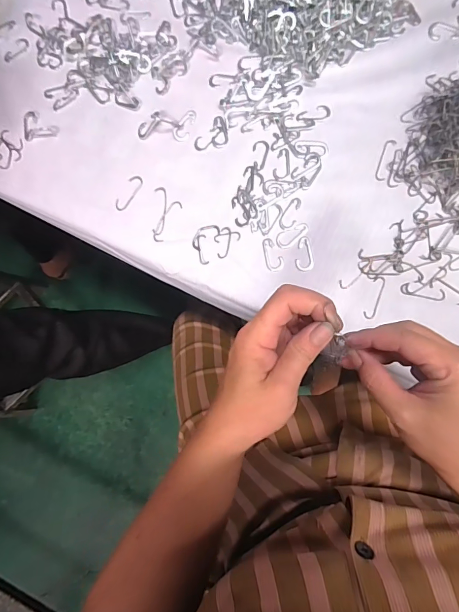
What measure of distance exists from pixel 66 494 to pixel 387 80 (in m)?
1.336

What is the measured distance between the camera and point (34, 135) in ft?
1.555

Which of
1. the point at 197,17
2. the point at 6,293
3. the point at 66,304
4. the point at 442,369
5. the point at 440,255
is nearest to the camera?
the point at 442,369

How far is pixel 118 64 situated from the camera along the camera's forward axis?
0.456 metres

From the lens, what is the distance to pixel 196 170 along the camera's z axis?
438 millimetres

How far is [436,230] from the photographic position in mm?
384

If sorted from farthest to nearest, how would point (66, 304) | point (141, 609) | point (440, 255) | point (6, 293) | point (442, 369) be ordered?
point (66, 304) > point (6, 293) > point (440, 255) > point (141, 609) > point (442, 369)

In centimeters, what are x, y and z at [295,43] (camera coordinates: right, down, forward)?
(7.3, -28.8, 42.3)

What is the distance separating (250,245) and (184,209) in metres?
0.085

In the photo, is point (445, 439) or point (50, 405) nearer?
point (445, 439)

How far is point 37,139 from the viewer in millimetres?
473

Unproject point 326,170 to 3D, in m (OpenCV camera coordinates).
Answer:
(0.105, -0.145, 0.411)

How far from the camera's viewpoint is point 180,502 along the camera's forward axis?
28.1 centimetres

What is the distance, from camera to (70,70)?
478 mm

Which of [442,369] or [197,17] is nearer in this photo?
[442,369]

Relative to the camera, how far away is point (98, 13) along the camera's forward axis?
480mm

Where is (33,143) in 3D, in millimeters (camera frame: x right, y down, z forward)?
(-232, -194, 474)

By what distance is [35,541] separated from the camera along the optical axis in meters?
1.211

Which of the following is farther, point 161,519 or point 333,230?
point 333,230

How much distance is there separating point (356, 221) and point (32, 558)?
138.9 centimetres

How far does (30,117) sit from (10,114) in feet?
0.086

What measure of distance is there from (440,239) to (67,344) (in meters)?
0.706

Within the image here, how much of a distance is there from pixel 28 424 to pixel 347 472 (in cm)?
119.5
